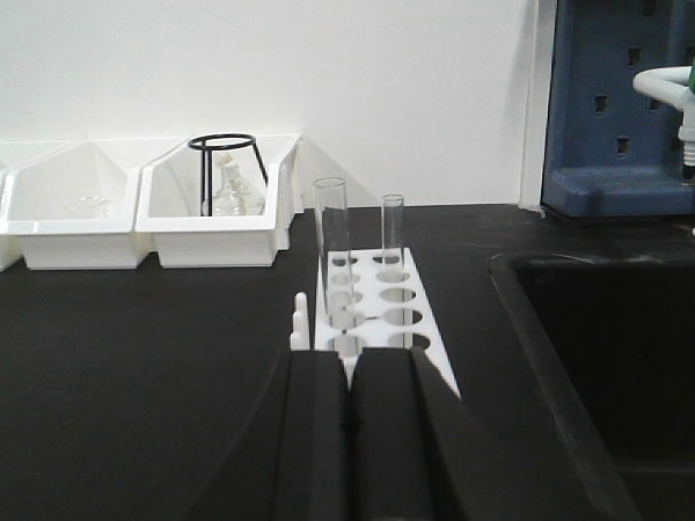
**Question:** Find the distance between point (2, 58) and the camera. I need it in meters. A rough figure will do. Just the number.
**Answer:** 0.78

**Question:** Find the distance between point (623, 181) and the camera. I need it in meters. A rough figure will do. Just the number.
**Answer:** 0.73

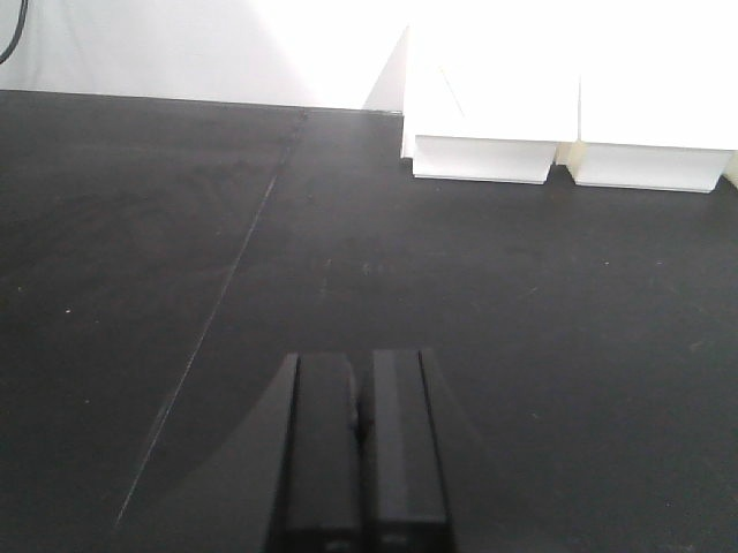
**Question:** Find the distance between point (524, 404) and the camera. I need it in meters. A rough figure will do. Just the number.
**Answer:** 0.31

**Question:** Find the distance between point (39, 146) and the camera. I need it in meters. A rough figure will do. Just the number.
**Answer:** 0.60

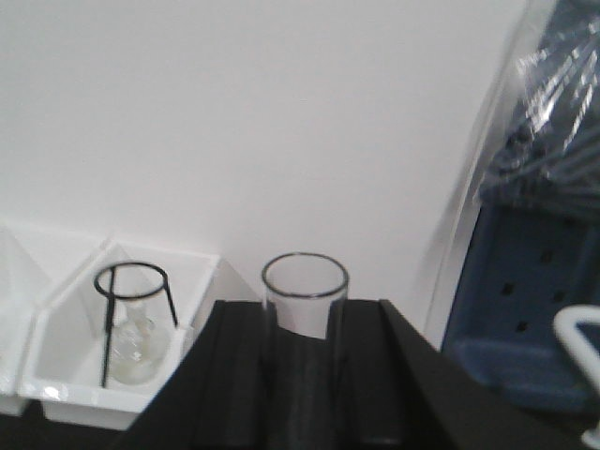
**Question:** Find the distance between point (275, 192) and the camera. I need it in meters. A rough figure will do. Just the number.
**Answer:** 0.63

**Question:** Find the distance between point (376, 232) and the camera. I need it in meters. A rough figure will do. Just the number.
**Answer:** 0.64

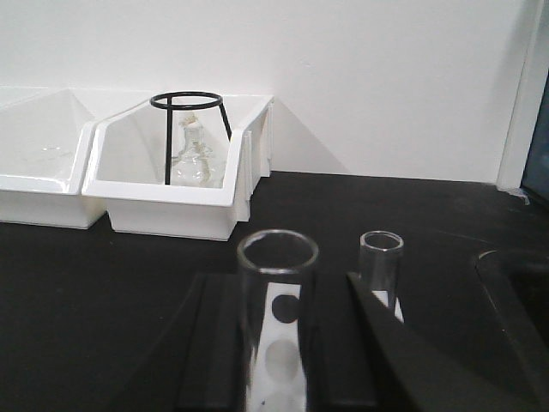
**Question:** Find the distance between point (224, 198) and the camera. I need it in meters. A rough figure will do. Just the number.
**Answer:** 0.40

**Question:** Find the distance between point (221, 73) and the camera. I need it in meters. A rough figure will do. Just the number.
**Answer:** 0.59

